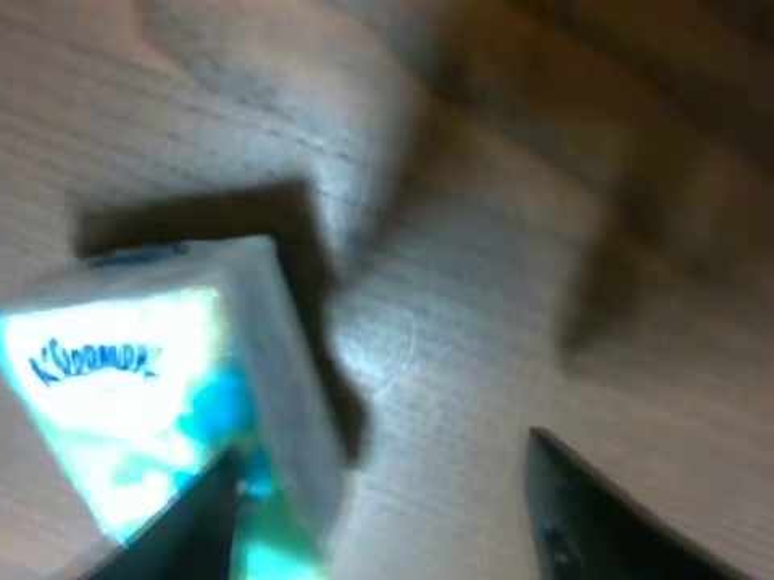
### To get my fingers lined up with the packet @ (142, 345), which way and how far do I move sideways? A rough figure will do. Don't use digits.
Left four centimetres.

### by how far is the packet @ (142, 345) above or below the gripper axis in the wrist cam image
A rough figure will do. Don't use digits.
Up three centimetres.

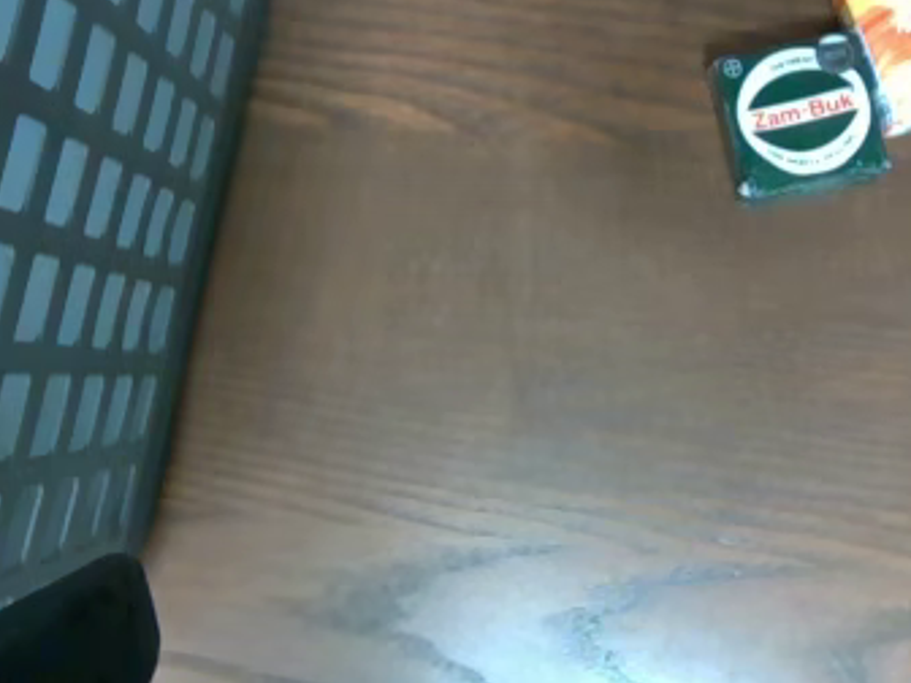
### To get my fingers lined up with the green box @ (798, 90), which way and how far do I move sideways? A rough figure will do. Don't use digits.
Right ten centimetres.

